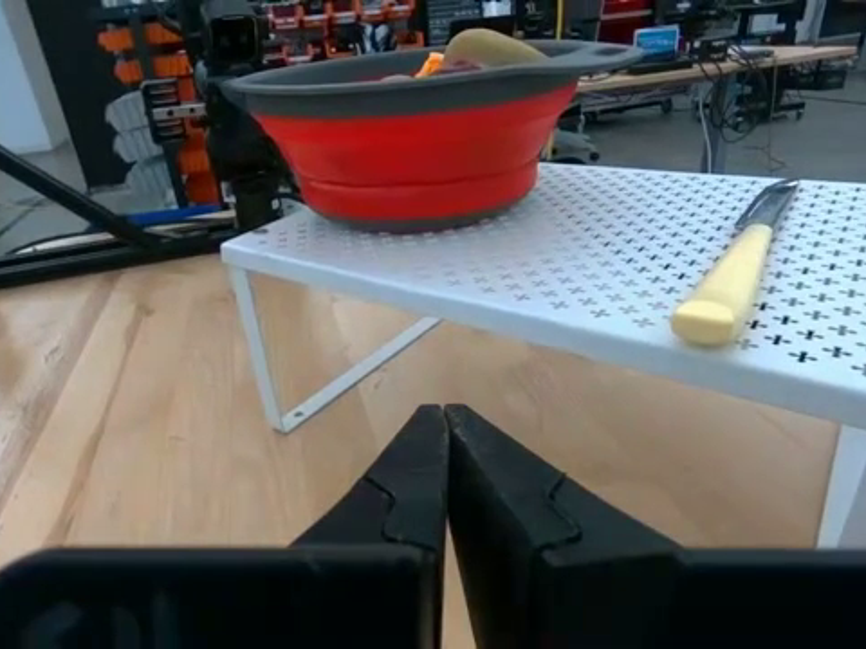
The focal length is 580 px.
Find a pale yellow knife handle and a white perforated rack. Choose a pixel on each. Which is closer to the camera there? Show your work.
Pale yellow knife handle: pixel (711, 316), depth ~ 17.8 cm
White perforated rack: pixel (567, 276), depth ~ 25.0 cm
Comparison: 17.8 < 25.0
Closer: pale yellow knife handle
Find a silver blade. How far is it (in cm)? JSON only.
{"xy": [767, 204], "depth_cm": 29.3}
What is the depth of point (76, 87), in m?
4.048
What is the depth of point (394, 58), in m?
0.412
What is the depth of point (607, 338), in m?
0.206
